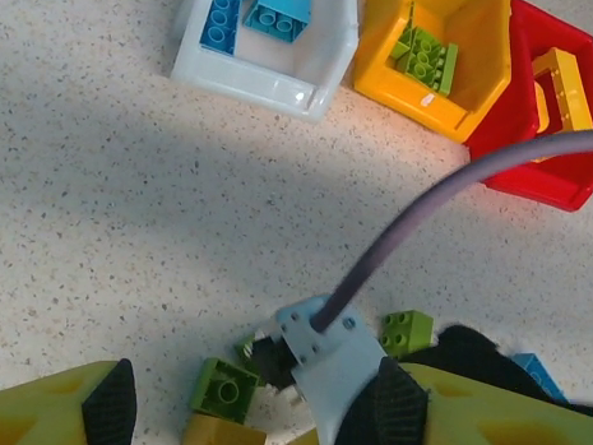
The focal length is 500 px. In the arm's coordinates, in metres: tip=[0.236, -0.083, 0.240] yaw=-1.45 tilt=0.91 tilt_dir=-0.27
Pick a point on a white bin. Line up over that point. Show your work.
White bin: at (250, 88)
Spot straight below the gripper: (83, 383)
Gap right in the image ~ 0.088 m
Gap up in the image ~ 0.201 m
Image right, in the arm's axes = (cos(yaw), sin(yaw)) = (cos(-1.45), sin(-1.45)) = (0.121, -0.993)
Image up, in the arm's axes = (-sin(yaw), cos(yaw)) = (0.993, 0.121)
Move = gap right * image right + gap up * image up = 0.088 * (0.121, -0.993) + 0.201 * (0.993, 0.121) = (0.210, -0.063) m
Target = tip + move = (0.236, -0.083) + (0.210, -0.063) = (0.446, -0.146) m
Distance to move = sqrt(0.210**2 + (-0.063)**2) = 0.219 m
Lined up before moving (within 0.02 m)? 0.219 >= 0.02, so no
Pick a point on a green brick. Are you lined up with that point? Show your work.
Green brick: at (425, 56)
Spot straight below the gripper: (83, 383)
Gap right in the image ~ 0.270 m
Gap up in the image ~ 0.291 m
Image right, in the arm's axes = (cos(yaw), sin(yaw)) = (cos(-1.45), sin(-1.45)) = (0.121, -0.993)
Image up, in the arm's axes = (-sin(yaw), cos(yaw)) = (0.993, 0.121)
Move = gap right * image right + gap up * image up = 0.270 * (0.121, -0.993) + 0.291 * (0.993, 0.121) = (0.322, -0.233) m
Target = tip + move = (0.236, -0.083) + (0.322, -0.233) = (0.558, -0.316) m
Distance to move = sqrt(0.322**2 + (-0.233)**2) = 0.397 m
Lined up (within 0.02 m)? 0.397 >= 0.02, so no
